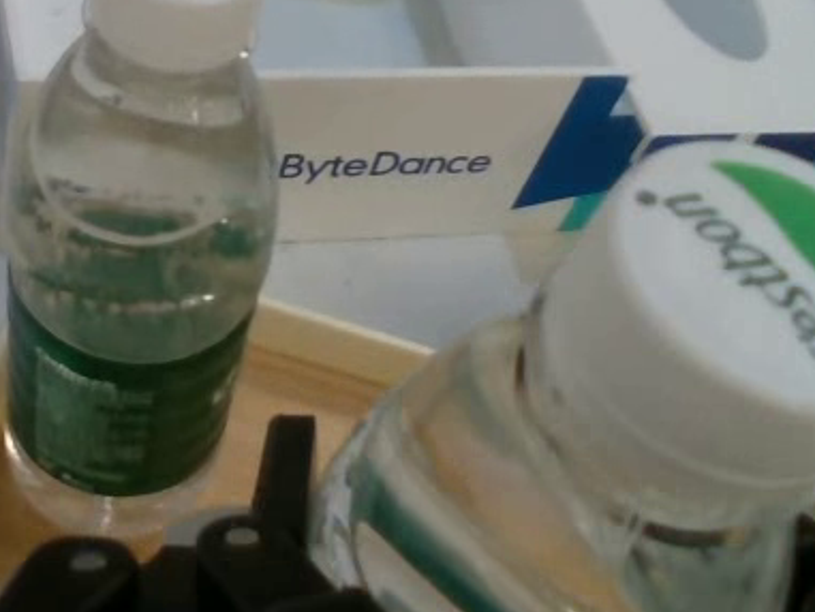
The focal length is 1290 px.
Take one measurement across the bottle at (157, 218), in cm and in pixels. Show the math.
Actual span ~ 6.0 cm
Endpoints: (1, 218), (274, 218)
Span in the image = 274 - 1 = 273 px
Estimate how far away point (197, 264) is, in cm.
26.8
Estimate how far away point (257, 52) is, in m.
0.501
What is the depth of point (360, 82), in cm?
38.7
